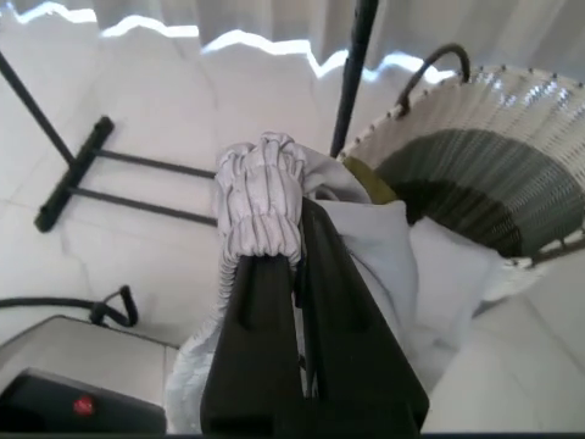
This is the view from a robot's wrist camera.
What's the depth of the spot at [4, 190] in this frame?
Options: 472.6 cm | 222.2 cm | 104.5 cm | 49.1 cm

104.5 cm

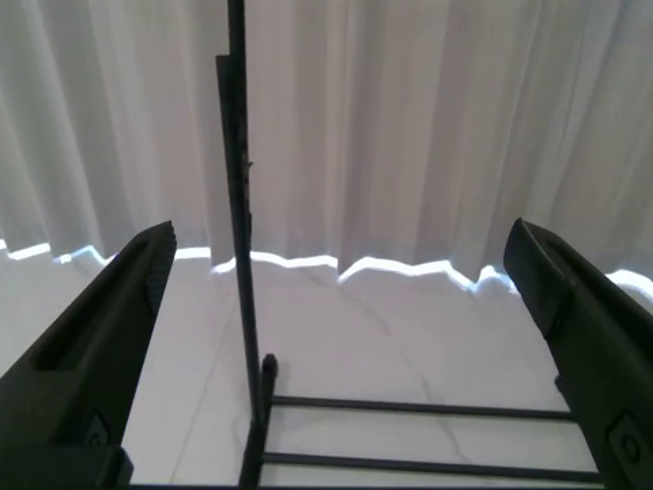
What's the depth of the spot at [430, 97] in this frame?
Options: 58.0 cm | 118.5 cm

118.5 cm

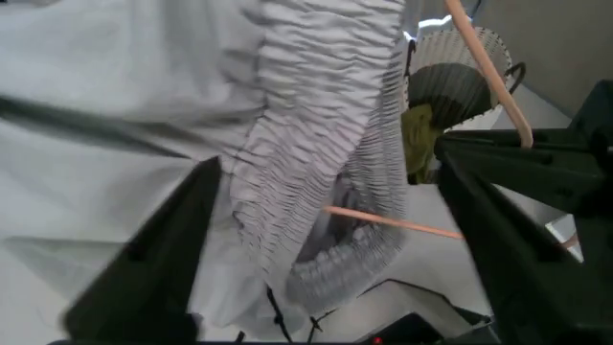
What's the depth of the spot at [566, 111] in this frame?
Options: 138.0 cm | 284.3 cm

138.0 cm

